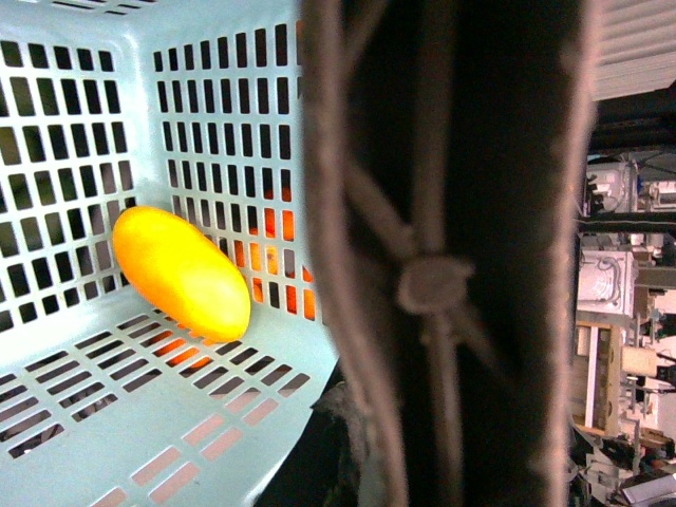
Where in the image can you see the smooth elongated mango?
<182, 273>
